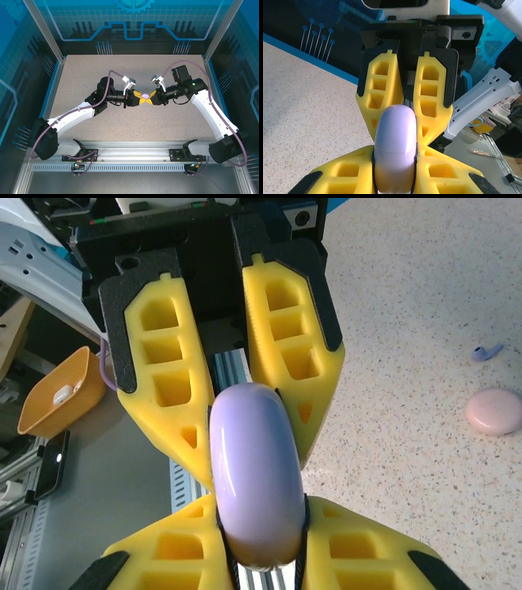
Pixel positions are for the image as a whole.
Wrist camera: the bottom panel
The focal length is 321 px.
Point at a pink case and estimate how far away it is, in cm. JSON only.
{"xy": [493, 412], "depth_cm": 30.4}
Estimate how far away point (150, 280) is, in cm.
9.9
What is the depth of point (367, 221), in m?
0.562
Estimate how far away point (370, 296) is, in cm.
47.8
